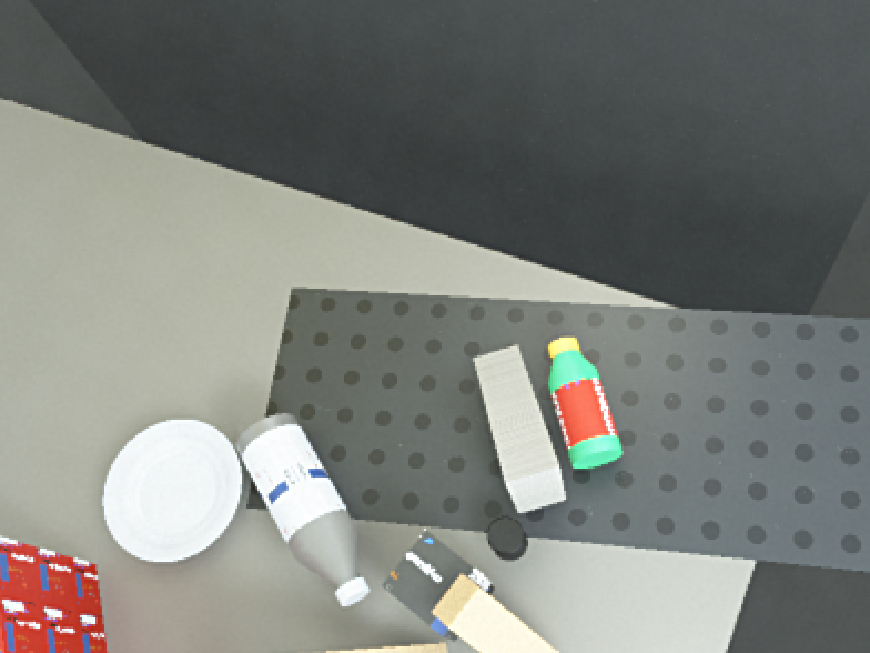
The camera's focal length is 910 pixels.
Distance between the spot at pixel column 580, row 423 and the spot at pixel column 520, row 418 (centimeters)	6.3 cm
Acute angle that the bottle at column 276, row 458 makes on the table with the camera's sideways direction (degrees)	60°
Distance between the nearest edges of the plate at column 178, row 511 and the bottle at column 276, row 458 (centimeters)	1.2 cm
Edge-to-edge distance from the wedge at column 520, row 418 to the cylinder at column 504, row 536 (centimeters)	1.3 cm
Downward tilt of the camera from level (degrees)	64°
